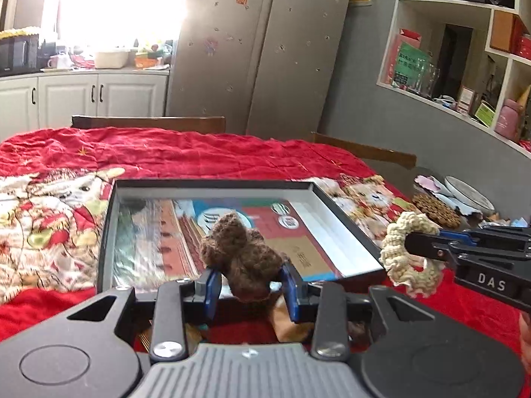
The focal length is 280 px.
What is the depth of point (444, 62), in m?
2.058
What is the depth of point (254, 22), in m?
1.227
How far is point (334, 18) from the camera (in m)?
1.307
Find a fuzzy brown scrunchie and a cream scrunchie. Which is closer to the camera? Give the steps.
Fuzzy brown scrunchie: pixel (234, 250), depth: about 13.4 cm
Cream scrunchie: pixel (423, 282), depth: about 18.1 cm
Compare the depths: 13.4 < 18.1
Closer: fuzzy brown scrunchie
